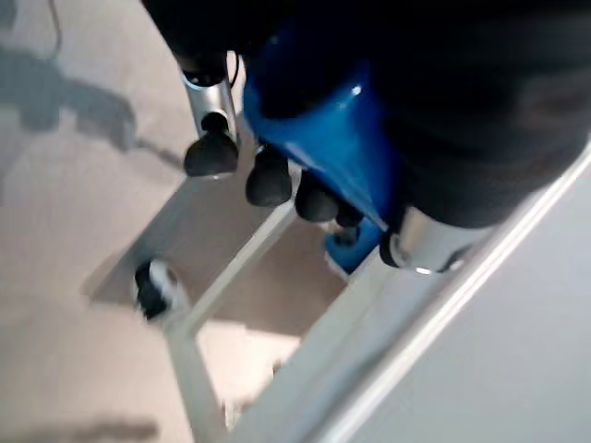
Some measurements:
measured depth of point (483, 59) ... 0.040 m
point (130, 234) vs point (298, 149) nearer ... point (298, 149)
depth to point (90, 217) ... 0.502 m
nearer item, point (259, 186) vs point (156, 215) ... point (259, 186)
